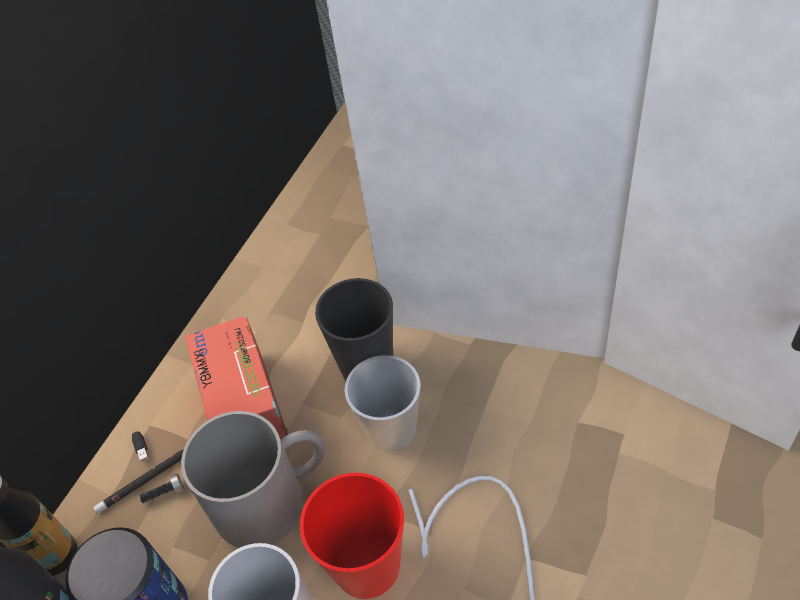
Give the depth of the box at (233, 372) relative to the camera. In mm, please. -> Approx. 881 millimetres
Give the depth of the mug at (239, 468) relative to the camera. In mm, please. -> Approx. 891 millimetres
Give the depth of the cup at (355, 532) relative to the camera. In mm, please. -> Approx. 832 millimetres
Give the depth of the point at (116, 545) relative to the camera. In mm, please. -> Approx. 743 millimetres
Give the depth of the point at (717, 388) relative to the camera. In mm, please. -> Approx. 849 millimetres
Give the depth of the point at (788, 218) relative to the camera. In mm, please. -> Approx. 655 millimetres
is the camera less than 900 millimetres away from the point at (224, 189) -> Nope
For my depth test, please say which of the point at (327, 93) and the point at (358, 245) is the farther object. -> The point at (327, 93)
